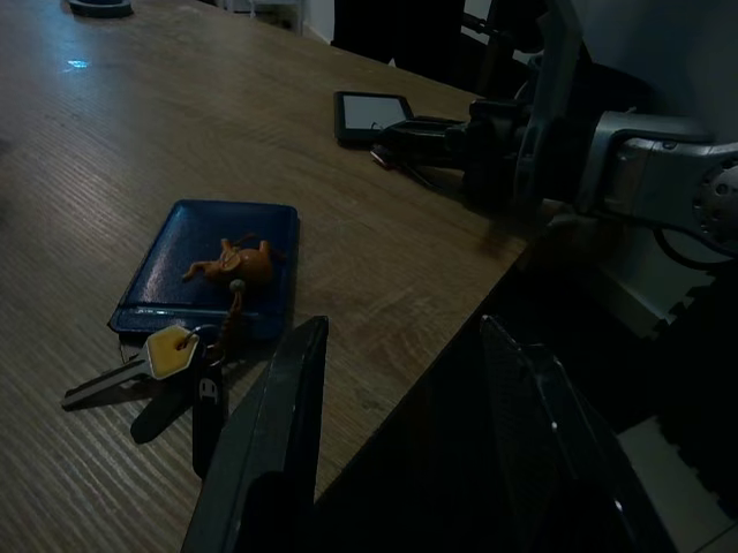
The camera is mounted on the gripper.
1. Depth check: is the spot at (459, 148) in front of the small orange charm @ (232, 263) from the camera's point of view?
no
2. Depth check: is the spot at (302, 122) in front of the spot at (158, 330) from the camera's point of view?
no
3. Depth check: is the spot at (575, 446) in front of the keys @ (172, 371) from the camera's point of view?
yes
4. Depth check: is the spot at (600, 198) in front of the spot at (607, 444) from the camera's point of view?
no
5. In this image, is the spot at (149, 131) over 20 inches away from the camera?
no
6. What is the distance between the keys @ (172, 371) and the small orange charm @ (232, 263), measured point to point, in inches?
2.2 inches
